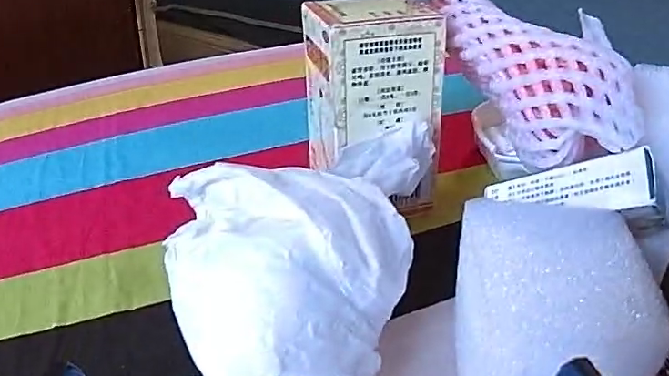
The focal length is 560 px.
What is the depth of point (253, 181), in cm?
17.8
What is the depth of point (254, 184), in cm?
17.7
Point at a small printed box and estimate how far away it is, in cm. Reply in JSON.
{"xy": [371, 53], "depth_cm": 22.4}
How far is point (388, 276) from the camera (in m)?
0.18
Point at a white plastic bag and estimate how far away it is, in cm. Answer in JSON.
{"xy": [286, 274], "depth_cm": 16.8}
